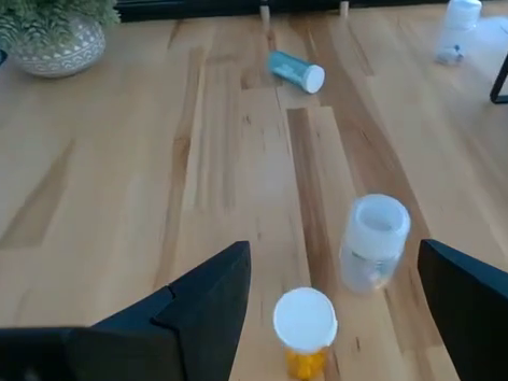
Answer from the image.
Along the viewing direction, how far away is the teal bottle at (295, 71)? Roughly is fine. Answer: 354 millimeters
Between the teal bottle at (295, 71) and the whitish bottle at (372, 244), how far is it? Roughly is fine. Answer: 238 millimeters
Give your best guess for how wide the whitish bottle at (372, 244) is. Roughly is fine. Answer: 33 millimeters
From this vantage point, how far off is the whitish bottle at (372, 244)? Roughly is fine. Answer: 175 millimeters
